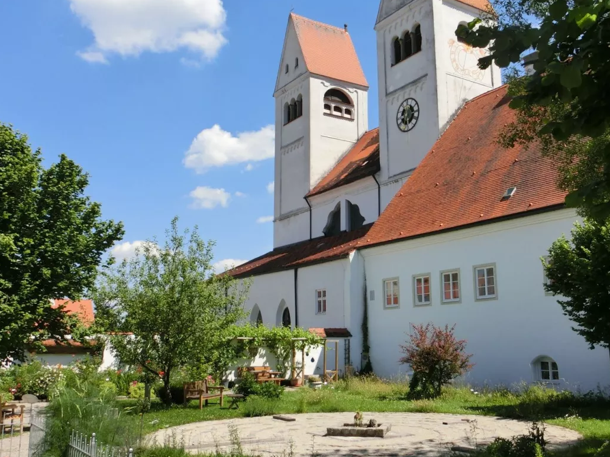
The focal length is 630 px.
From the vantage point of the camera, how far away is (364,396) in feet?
68.3

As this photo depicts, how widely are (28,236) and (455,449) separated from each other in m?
11.4

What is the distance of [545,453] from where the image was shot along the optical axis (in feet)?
31.6

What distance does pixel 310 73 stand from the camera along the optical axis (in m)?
39.8

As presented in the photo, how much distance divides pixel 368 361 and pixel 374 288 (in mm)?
3072

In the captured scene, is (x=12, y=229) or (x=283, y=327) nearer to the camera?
(x=12, y=229)

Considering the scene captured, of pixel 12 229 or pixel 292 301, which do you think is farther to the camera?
pixel 292 301

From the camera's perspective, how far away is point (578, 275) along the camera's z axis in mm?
14731

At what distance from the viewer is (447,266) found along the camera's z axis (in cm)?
2348

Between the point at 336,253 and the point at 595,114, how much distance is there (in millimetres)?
24525

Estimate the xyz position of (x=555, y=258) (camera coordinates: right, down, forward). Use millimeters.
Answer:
(6353, 750, 15751)

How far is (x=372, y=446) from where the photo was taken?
1192 centimetres

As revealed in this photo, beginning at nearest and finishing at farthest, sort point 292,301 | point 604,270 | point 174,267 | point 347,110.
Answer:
point 604,270 → point 174,267 → point 292,301 → point 347,110

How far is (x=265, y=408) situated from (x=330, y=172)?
74.6ft

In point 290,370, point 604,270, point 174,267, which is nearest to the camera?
point 604,270

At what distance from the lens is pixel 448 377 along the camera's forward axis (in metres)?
19.7

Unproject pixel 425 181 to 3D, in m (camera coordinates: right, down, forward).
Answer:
(5.30, -2.06, 27.51)

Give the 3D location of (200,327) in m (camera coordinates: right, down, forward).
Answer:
(-2.91, 2.75, 18.13)

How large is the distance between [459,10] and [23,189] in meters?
22.6

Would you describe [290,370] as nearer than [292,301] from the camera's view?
Yes

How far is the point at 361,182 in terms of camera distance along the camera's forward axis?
33.5 metres

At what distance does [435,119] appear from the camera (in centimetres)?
2906

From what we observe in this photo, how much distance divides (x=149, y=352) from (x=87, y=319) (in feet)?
11.3
